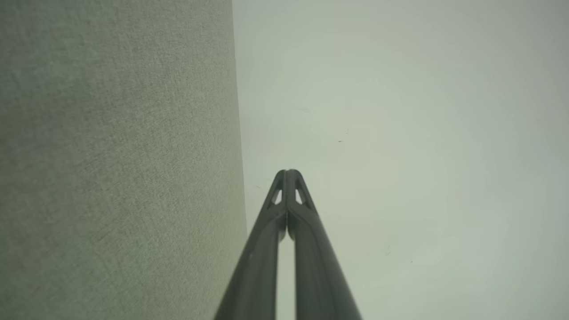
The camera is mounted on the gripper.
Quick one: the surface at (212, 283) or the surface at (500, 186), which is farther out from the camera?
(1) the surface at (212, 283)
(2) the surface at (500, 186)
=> 2
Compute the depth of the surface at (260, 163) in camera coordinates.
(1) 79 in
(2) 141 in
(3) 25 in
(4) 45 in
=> 3
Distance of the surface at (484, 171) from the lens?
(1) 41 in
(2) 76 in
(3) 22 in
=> 3
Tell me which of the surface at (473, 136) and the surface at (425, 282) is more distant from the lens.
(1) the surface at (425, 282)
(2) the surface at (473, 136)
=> 1
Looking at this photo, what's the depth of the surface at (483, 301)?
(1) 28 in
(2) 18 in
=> 1
